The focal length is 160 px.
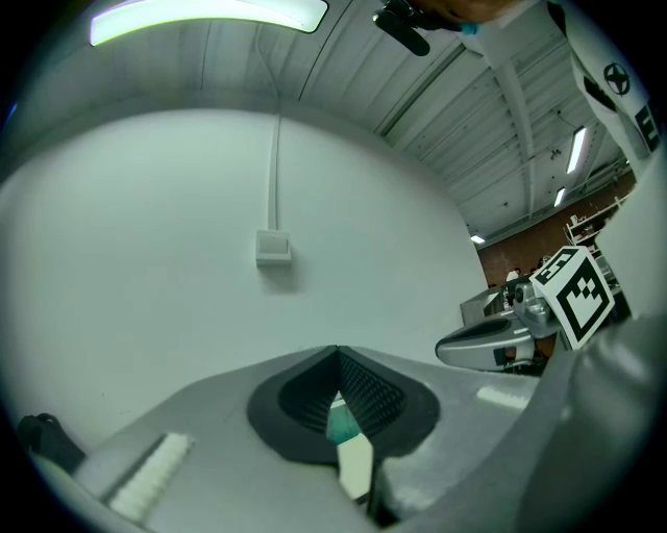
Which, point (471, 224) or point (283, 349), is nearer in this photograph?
point (283, 349)

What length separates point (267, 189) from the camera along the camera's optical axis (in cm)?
45.8

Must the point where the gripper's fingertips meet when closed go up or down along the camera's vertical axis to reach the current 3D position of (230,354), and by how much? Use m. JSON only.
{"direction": "down", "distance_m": 0.137}

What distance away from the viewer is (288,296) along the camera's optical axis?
389mm

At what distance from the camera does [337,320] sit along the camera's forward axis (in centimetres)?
43.0

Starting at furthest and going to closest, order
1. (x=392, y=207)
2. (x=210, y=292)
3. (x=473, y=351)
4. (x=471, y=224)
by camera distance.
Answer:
1. (x=471, y=224)
2. (x=392, y=207)
3. (x=210, y=292)
4. (x=473, y=351)

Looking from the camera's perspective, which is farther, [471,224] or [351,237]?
[471,224]

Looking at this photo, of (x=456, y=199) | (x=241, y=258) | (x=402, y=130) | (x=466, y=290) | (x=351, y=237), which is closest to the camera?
(x=241, y=258)

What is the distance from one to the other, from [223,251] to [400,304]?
598 mm

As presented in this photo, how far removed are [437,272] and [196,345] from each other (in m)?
1.014

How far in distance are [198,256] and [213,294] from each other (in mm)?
102

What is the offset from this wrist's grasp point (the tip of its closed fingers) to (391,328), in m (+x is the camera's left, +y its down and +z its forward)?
(-0.185, 0.155, 0.397)

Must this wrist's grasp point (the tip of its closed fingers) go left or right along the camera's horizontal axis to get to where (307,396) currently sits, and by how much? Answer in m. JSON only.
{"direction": "left", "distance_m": 0.022}

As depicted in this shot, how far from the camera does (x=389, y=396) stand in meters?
0.056

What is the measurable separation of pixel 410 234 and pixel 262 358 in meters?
0.800

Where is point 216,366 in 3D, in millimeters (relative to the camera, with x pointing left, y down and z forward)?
(258, 215, 261)

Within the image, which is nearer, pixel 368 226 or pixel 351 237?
pixel 351 237

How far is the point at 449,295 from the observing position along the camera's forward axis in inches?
30.54

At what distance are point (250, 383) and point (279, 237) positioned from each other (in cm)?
36.6

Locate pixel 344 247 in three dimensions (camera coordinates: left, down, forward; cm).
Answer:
(-3.1, -7.1, 52.5)

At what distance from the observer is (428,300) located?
25.93 inches

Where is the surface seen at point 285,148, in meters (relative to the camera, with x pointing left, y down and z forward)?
(0.213, -0.511, 0.559)

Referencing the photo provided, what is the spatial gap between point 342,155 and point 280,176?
1.379 ft

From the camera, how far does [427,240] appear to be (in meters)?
0.830

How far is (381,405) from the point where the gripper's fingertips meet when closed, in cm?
5.4

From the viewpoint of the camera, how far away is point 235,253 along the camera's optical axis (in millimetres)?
359

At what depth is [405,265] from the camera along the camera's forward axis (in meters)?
0.650
